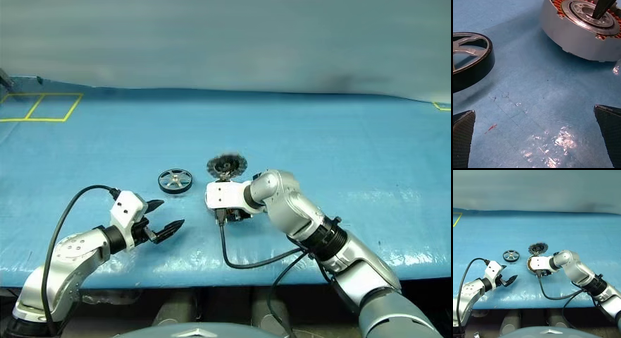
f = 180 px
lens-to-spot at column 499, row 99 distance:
14.6 cm.
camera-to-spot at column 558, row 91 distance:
15.6 cm.
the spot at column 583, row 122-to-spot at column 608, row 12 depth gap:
5.1 cm.
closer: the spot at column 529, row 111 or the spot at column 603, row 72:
The spot at column 529, row 111.
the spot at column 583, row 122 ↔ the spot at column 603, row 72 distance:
6.0 cm.
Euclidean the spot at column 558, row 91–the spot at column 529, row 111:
3.2 cm.
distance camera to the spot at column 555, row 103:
14.9 cm.
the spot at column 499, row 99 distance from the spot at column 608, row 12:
14.0 cm.
